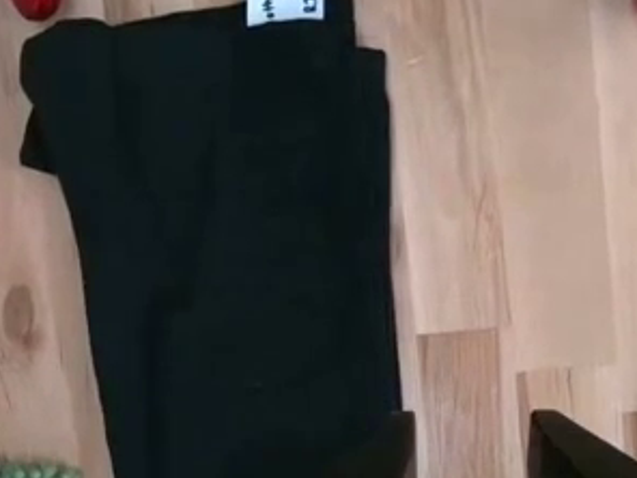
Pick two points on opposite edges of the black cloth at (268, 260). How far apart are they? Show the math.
Actual size: about 14.2 cm
Opposite edges: (85, 280), (389, 247)
Size in the image = sqrt((389 - 85)^2 + (280 - 247)^2) = 306 px
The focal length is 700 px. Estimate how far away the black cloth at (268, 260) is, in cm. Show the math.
Depth = focal length * actual size / size in the image = 700 * 14.2 / 306 = 32.5 cm
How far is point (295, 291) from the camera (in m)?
0.319
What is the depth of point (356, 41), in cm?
31.5
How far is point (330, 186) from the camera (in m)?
0.315
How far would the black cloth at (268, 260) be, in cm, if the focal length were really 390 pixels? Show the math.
Depth = focal length * actual size / size in the image = 390 * 14.2 / 306 = 18.1 cm
